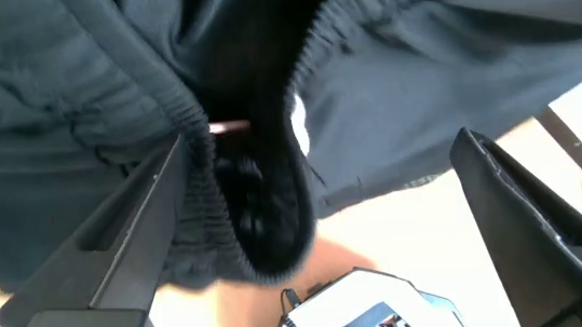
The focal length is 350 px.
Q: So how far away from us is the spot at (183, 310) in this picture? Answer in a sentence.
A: I'd say 4 ft.
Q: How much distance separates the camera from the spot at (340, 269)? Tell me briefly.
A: About 4 ft.
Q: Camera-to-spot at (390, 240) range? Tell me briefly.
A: Looks like 4 ft.
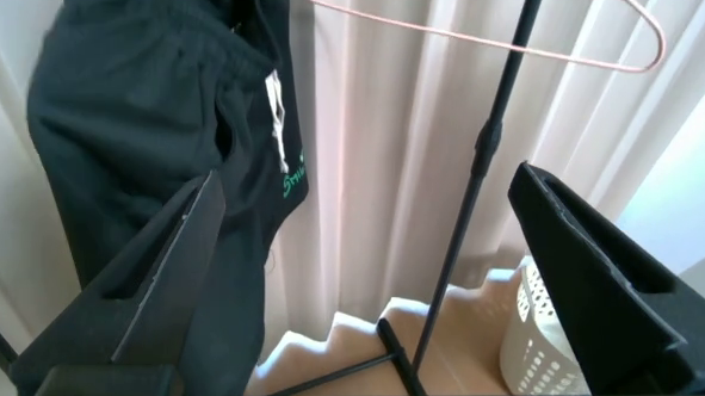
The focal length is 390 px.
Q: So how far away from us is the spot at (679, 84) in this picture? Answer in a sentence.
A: I'd say 4 ft.
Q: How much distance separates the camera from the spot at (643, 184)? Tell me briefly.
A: About 5 ft.
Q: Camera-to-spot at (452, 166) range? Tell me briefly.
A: Looks like 3 ft.
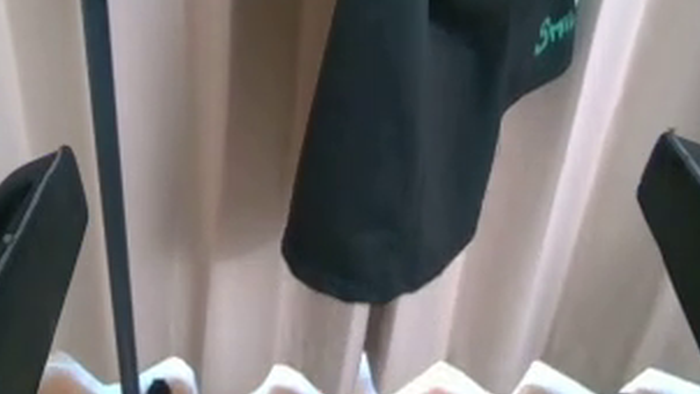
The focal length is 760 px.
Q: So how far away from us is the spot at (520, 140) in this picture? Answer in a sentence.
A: I'd say 3 ft.
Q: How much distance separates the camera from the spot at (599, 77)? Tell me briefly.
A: About 3 ft.
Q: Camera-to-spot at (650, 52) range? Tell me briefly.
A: Looks like 3 ft.
